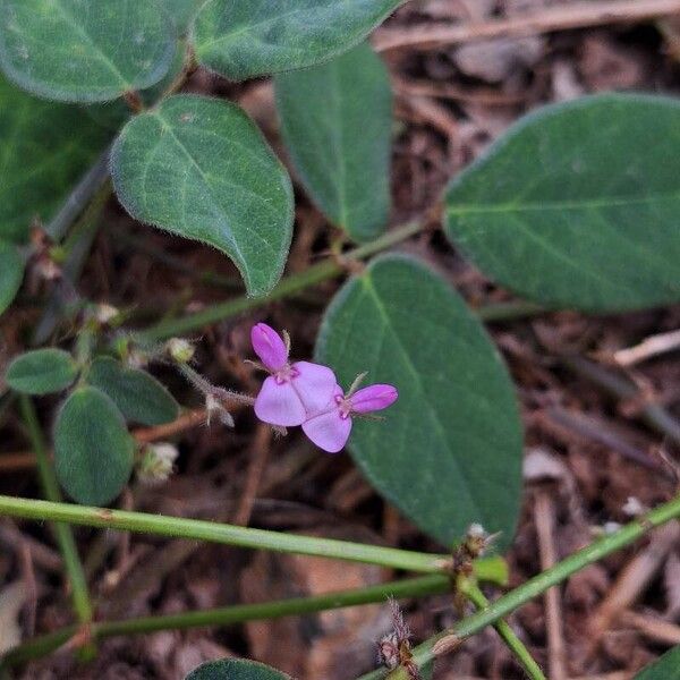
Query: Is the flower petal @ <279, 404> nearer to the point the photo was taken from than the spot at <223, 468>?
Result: yes
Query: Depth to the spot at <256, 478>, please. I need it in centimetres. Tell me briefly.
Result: The range from the camera to the spot at <256, 478> is 18.8 centimetres.
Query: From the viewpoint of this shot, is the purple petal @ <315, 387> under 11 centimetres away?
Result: no
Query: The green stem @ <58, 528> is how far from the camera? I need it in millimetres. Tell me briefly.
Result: The camera sees the green stem @ <58, 528> at a depth of 174 millimetres.
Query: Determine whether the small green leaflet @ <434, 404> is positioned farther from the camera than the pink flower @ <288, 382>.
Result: yes
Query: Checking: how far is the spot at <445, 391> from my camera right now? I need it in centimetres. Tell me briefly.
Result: The spot at <445, 391> appears at a camera distance of 17.3 centimetres.
